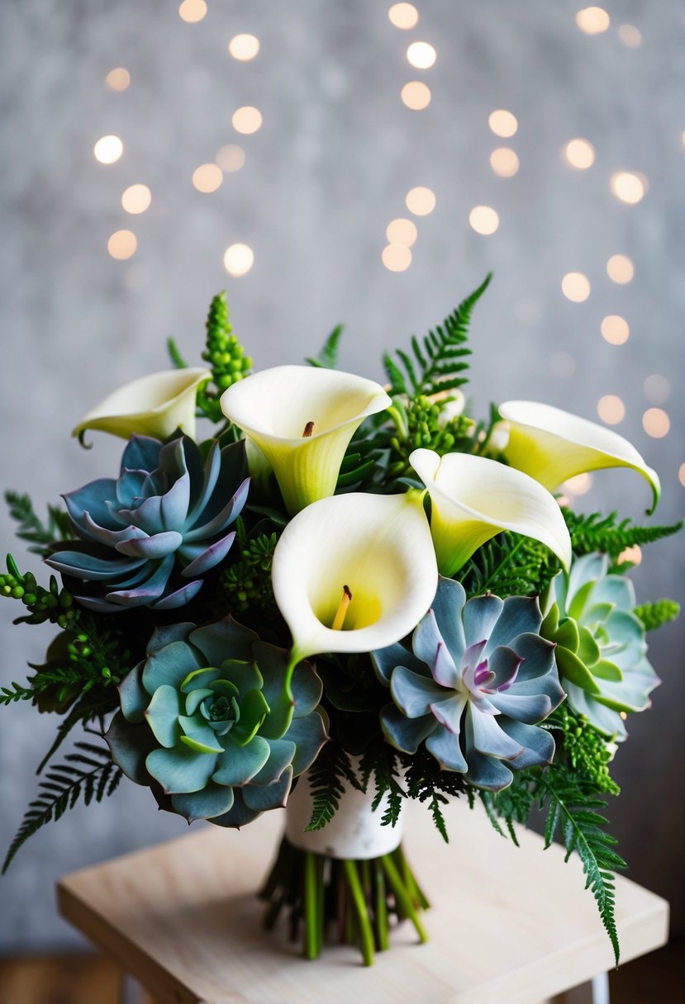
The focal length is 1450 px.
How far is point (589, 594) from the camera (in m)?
0.807
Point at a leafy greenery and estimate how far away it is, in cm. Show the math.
Position in the image: (217, 358)
Endpoints: (213, 421), (222, 291)
Size in pixels = √((222 − 213)² + (421 − 291)²) = 130 px
Real size ≈ 7.6 cm
Depth = focal length × real size ÷ size in pixels = 1450 × 7.6 ÷ 130 = 84.8 cm
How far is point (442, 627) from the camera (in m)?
0.732
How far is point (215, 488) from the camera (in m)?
0.761
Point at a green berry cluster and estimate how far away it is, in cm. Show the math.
Position in the image: (583, 748)
Endpoints: (557, 709), (616, 794)
Size in pixels = √((616 − 557)² + (794 − 709)²) = 103 px
Real size ≈ 5.5 cm
Depth = focal length × real size ÷ size in pixels = 1450 × 5.5 ÷ 103 = 77.4 cm
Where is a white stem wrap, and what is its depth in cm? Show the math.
Position in the image: (343, 826)
Endpoints: (285, 814), (401, 836)
Size in pixels = √((401 − 285)² + (836 − 814)²) = 118 px
Real size ≈ 6.9 cm
Depth = focal length × real size ÷ size in pixels = 1450 × 6.9 ÷ 118 = 84.8 cm
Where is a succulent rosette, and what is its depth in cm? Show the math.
Position in the image: (216, 722)
Endpoints: (121, 698), (318, 750)
Size in pixels = √((318 − 121)² + (750 − 698)²) = 204 px
Real size ≈ 10.0 cm
Depth = focal length × real size ÷ size in pixels = 1450 × 10.0 ÷ 204 = 71.1 cm
